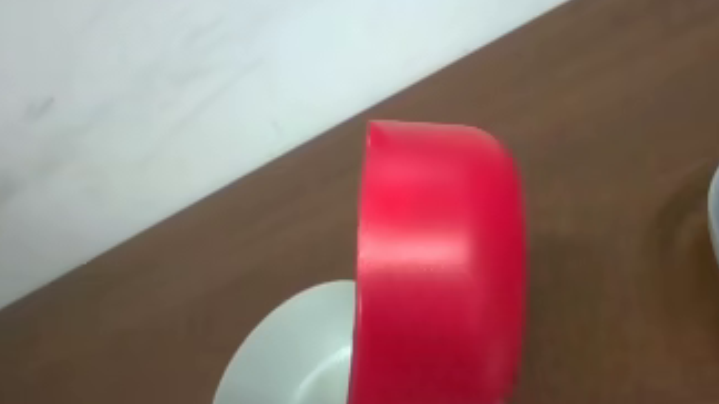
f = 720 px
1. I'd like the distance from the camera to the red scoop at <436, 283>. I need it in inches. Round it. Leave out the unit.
4
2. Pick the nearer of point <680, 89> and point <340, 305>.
point <340, 305>
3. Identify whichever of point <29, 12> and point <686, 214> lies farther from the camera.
point <29, 12>
